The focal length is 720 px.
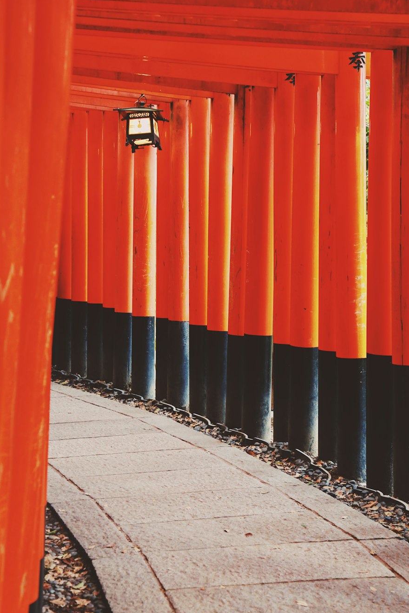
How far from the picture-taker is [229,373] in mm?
7041

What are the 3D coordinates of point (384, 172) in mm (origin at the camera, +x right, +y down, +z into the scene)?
(1262, -939, 5089)

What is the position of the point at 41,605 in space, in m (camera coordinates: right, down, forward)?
(-0.54, 1.00, 2.41)

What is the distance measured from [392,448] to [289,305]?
1746mm

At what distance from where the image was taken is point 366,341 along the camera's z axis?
217 inches

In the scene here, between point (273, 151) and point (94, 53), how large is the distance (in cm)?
188

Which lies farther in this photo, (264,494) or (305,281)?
(305,281)

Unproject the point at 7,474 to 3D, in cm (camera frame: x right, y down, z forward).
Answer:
(-54, 46, 197)

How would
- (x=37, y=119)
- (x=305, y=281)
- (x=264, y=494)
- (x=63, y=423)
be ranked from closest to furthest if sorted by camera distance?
1. (x=37, y=119)
2. (x=264, y=494)
3. (x=305, y=281)
4. (x=63, y=423)

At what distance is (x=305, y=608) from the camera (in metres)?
3.33

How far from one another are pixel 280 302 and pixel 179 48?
7.55 ft

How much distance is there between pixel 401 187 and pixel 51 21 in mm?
3332

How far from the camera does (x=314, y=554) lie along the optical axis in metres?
3.97

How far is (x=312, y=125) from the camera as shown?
5930 millimetres

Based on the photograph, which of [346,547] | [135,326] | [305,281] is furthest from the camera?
[135,326]

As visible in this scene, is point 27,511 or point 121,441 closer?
point 27,511

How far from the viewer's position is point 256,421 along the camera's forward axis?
263 inches

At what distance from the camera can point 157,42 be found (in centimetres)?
540

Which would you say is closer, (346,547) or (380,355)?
(346,547)

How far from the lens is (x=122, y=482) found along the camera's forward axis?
5.24 meters

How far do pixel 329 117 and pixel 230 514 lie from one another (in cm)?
320

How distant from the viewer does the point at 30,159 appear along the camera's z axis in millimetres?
2006

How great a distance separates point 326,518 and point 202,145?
14.2ft
